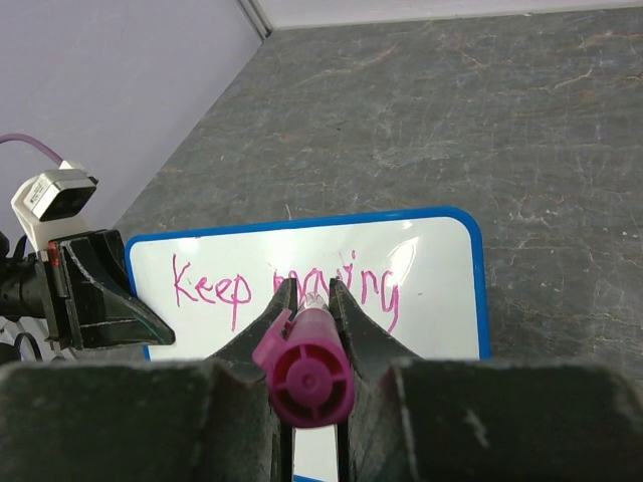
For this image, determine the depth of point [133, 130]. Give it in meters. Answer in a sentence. That's 0.758 m.
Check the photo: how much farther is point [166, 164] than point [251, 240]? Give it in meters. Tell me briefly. Something like 0.444 m.
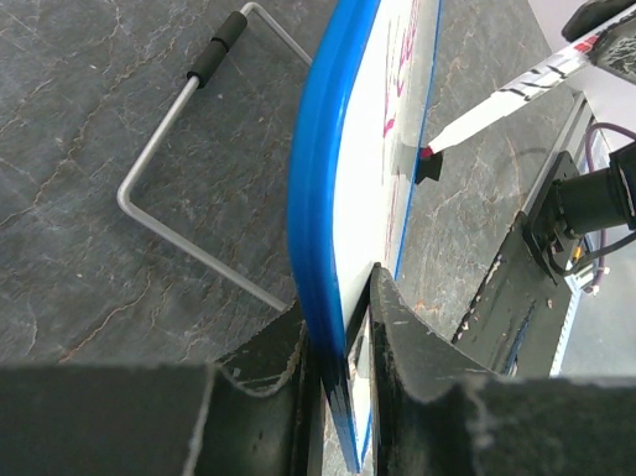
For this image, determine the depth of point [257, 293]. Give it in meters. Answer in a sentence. That's 0.241 m.
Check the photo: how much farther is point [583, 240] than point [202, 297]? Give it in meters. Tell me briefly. Something like 0.323 m.
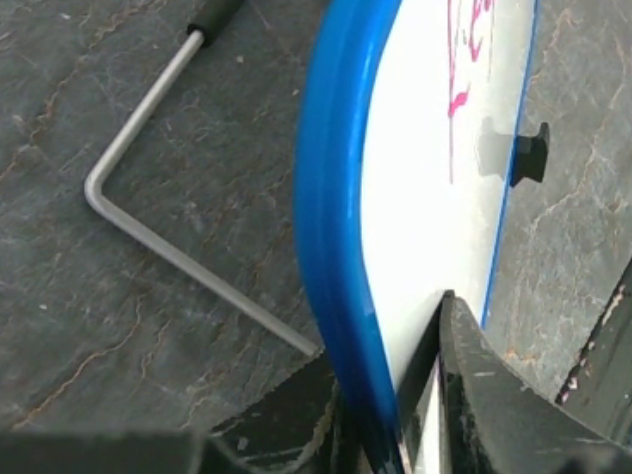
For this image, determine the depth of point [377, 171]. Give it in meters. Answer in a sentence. That's 0.070 m.
